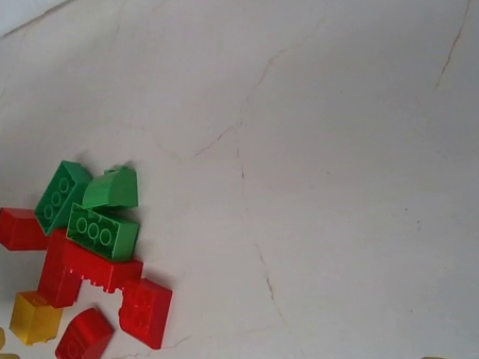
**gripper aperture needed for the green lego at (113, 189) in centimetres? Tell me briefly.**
About 3.9 cm.

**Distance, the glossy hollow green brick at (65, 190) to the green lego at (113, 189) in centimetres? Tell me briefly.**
Around 6.5 cm.

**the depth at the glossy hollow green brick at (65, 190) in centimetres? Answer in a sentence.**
The camera is 36.0 cm from the glossy hollow green brick at (65, 190).

